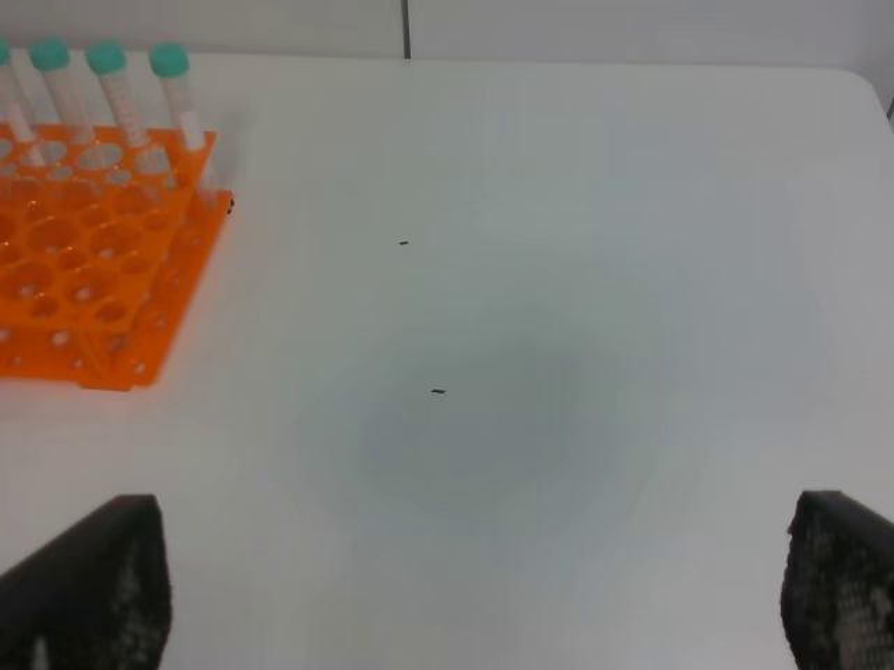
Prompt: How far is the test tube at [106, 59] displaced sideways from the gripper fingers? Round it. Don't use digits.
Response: left: nineteen centimetres

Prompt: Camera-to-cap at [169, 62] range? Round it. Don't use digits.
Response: forty-eight centimetres

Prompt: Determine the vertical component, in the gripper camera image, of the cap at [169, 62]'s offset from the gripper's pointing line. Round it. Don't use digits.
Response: up: four centimetres

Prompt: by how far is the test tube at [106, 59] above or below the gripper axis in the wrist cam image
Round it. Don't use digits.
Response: up: four centimetres

